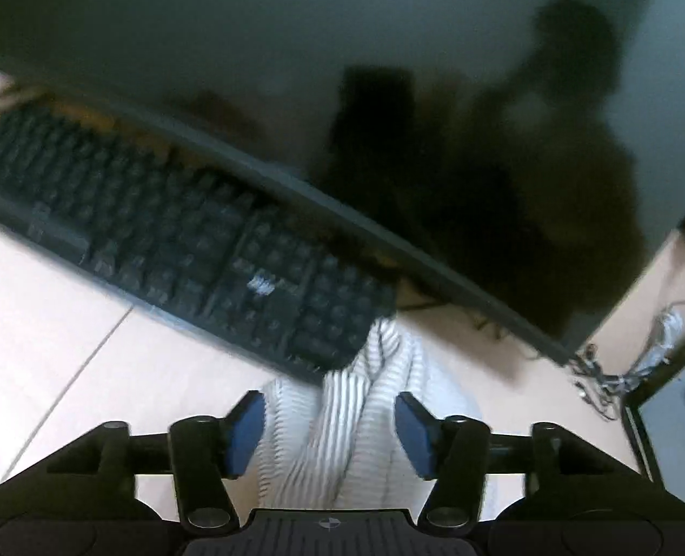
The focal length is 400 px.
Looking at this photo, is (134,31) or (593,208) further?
(593,208)

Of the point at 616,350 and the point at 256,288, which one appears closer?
the point at 256,288

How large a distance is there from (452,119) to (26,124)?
0.372 metres

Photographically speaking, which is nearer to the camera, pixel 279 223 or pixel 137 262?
pixel 137 262

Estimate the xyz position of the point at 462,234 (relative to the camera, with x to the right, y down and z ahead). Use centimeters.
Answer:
(9.2, -3.4, 30.3)

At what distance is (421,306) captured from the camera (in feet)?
1.533

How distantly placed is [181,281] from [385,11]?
0.238 metres

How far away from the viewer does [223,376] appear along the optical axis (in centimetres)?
27.2

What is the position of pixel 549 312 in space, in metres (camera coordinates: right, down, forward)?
(0.184, 0.028, 0.328)

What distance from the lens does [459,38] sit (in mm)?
235

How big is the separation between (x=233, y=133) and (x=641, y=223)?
34.1 cm

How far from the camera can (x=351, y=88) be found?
259 millimetres

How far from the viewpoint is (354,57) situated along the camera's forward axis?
0.248 meters

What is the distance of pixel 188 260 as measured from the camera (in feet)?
0.937

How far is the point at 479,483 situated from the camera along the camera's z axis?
69 millimetres

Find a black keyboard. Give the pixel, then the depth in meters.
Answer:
(154, 237), 0.286 meters

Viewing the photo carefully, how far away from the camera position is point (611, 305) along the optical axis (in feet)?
1.047

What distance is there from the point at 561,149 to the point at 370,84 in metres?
0.148

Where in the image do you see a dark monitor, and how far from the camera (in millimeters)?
(273,54), 250 millimeters
